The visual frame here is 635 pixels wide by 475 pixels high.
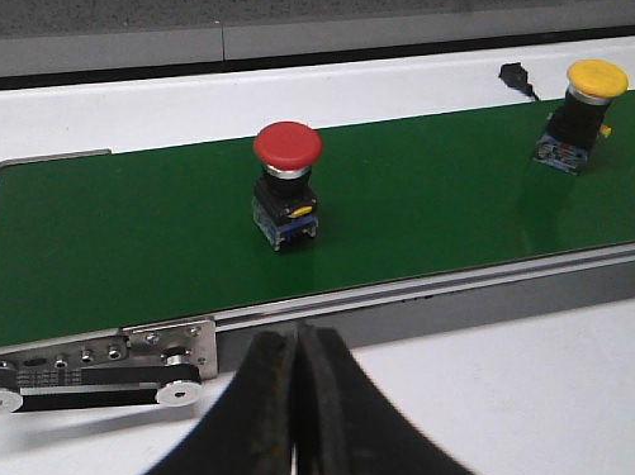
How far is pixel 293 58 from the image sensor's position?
0.639 meters

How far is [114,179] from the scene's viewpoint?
426 mm

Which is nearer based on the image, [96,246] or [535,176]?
[96,246]

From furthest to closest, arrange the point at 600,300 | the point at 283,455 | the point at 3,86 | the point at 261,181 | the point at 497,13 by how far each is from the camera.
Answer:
the point at 497,13 → the point at 3,86 → the point at 600,300 → the point at 261,181 → the point at 283,455

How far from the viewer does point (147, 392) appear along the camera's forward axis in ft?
1.183

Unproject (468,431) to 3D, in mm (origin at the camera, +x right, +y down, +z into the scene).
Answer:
(94, 121, 397)

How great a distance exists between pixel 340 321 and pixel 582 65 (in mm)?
230

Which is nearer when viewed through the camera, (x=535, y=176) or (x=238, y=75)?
(x=535, y=176)

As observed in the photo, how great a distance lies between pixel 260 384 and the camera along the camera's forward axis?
9.7 cm

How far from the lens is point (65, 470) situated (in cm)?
36.2

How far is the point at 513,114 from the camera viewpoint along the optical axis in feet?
1.626

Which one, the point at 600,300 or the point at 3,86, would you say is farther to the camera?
the point at 3,86

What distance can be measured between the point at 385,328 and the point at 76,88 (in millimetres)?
388

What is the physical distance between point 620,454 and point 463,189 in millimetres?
191

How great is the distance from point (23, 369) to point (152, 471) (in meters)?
0.309

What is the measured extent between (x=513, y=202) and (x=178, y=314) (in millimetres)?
238

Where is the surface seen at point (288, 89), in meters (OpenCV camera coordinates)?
(-0.029, -0.147, 0.615)

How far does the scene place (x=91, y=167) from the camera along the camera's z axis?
43.2 cm

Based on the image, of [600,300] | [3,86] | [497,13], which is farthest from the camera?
[497,13]

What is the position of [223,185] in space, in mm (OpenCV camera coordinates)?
(-65, -36, 429)

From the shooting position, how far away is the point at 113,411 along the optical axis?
0.388 m

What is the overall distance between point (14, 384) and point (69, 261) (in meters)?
0.083

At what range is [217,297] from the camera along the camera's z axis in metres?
0.367
